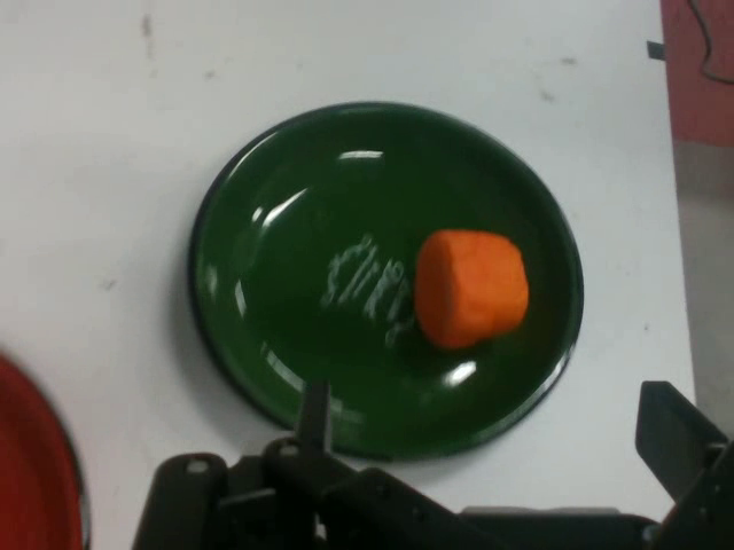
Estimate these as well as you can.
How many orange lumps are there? Just one
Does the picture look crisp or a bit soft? A bit soft and blurry
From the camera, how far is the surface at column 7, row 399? about 336 millimetres
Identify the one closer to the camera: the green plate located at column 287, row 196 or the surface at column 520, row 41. the green plate located at column 287, row 196
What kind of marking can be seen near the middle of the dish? There is pale, handwriting-like lettering on its surface.
